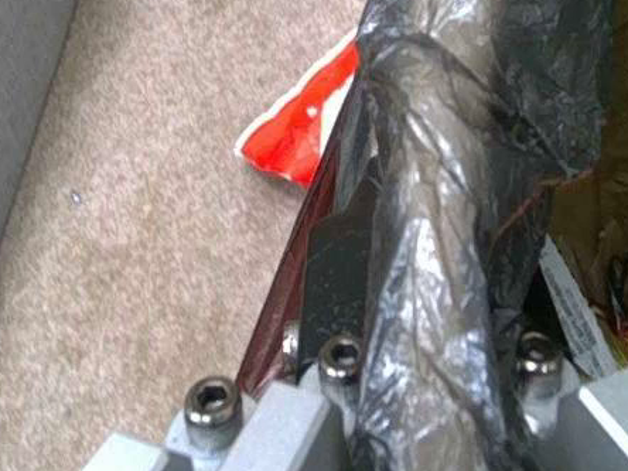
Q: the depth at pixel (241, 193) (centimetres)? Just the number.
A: 57.8
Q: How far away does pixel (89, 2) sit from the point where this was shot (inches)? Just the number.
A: 28.9
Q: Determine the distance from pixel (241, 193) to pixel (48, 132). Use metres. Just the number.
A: 0.210
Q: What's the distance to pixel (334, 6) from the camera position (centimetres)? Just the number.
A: 65.0
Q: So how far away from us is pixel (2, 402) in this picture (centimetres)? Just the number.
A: 54.0
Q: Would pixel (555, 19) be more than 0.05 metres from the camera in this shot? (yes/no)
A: Yes
